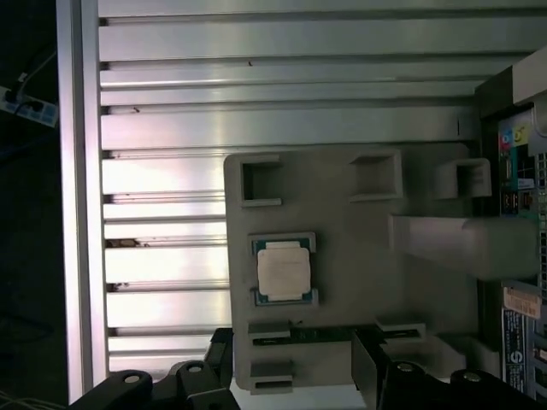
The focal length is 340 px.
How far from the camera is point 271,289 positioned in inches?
11.00

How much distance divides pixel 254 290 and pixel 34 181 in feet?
3.627

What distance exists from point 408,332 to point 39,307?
47.79 inches

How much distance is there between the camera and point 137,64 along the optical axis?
301mm

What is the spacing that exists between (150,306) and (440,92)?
0.321 metres

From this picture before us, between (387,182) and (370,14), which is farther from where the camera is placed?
(370,14)

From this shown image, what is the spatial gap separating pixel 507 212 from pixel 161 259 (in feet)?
0.970

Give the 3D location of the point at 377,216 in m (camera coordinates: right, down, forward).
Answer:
(0.091, 0.006, 0.294)

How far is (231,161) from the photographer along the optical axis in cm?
29.2

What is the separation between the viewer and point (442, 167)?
0.269 m

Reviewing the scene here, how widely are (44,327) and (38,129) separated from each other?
0.644m

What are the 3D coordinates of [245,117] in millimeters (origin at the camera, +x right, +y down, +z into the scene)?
(-23, -82, 300)

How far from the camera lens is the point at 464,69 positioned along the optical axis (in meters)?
0.299

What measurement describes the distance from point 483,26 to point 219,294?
1.098 feet

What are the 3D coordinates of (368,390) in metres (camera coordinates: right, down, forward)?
(0.034, 0.063, 0.117)

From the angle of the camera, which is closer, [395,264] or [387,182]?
[387,182]

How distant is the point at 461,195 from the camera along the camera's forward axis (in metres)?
0.282

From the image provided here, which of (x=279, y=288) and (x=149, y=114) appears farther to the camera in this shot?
(x=149, y=114)

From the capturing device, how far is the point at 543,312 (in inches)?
9.55

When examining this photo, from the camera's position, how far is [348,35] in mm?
299

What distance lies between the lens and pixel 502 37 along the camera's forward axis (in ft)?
0.978
